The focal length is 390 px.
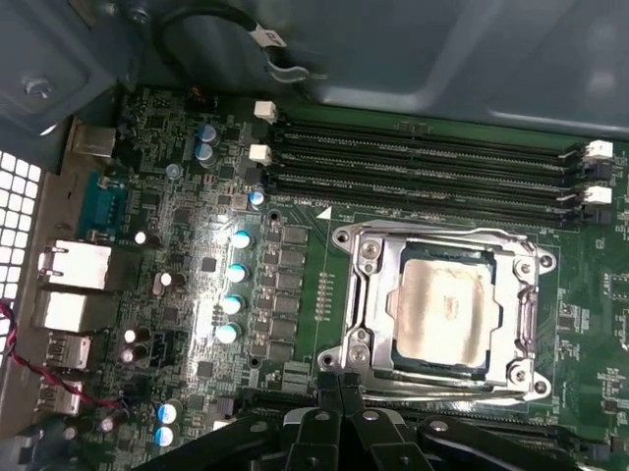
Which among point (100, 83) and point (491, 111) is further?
point (491, 111)

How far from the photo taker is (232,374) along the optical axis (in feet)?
0.562

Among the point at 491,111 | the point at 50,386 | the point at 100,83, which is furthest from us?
the point at 491,111

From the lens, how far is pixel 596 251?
17.9 cm

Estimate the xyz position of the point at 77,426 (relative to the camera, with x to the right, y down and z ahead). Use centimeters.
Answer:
(-9.8, 7.8, 16.1)

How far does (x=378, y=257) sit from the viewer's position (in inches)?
6.80

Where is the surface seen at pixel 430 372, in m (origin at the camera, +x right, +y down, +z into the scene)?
(0.051, 0.057, 0.167)

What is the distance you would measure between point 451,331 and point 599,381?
72 mm

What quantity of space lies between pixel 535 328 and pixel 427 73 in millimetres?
119

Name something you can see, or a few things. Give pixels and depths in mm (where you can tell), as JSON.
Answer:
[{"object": "cpu cover", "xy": [378, 265], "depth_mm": 172}, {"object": "black cable", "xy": [214, 10]}]

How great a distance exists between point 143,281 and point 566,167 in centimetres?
20.1

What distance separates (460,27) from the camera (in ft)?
0.427

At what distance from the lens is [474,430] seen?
101 millimetres

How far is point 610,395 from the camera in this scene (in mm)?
171

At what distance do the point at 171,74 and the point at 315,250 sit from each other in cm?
10.1

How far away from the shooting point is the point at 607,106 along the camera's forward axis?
0.163m

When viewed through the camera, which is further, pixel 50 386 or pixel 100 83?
pixel 50 386

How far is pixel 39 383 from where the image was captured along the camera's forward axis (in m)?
0.154
